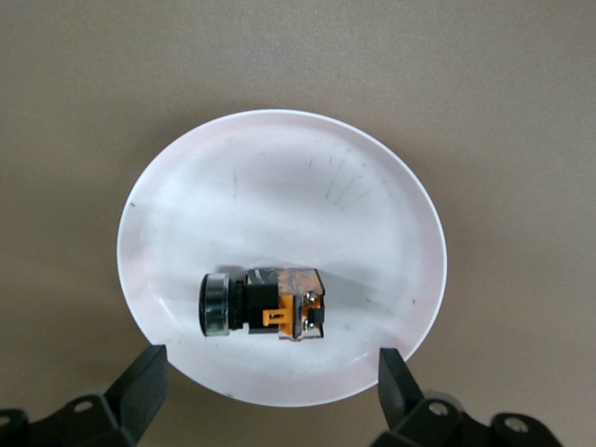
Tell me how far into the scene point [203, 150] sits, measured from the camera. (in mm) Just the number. 193
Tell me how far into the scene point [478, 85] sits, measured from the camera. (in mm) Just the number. 182
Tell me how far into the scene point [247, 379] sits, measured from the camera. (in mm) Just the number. 240
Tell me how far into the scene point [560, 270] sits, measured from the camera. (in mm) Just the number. 214
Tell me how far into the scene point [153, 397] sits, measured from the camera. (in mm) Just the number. 134
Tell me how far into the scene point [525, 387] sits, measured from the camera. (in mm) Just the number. 244
